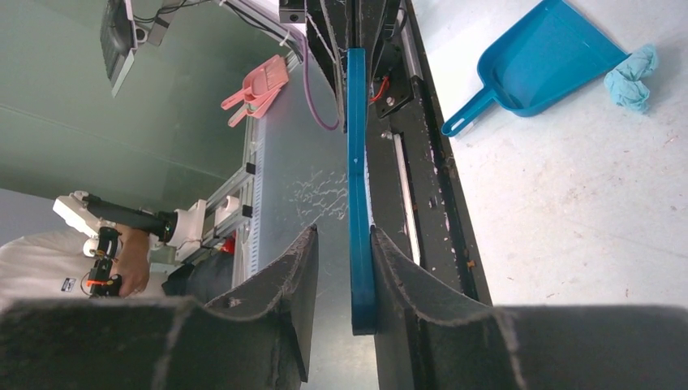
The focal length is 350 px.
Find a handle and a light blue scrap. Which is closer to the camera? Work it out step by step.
Handle: at (476, 106), depth ≈ 42.5 cm
Light blue scrap: at (629, 93), depth ≈ 30.1 cm
Comparison: 30.1 < 42.5
Closer: light blue scrap
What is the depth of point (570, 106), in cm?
35.6
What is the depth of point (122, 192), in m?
1.747
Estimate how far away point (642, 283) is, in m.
0.276
